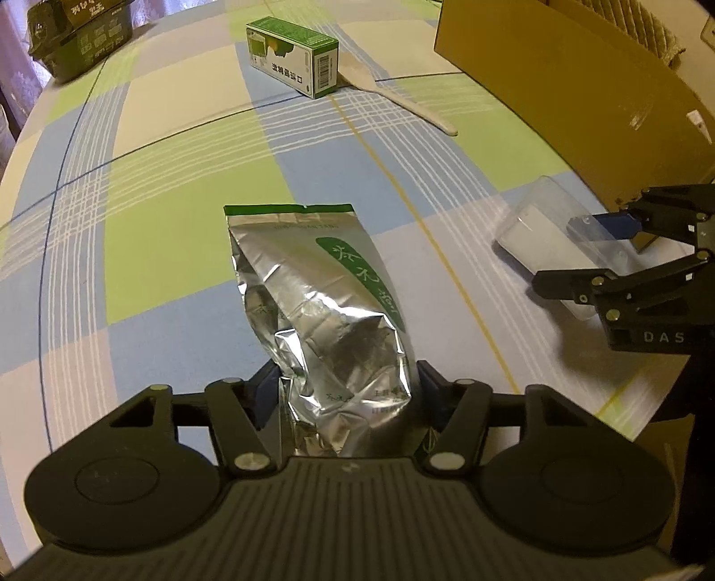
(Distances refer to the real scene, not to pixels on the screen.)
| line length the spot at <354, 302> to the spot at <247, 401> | 53 mm |
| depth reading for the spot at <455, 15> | 269 mm |
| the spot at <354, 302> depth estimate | 125 mm |
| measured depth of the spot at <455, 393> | 101 mm |
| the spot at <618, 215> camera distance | 158 mm |
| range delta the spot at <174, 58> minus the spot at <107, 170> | 87 mm |
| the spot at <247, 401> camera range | 99 mm |
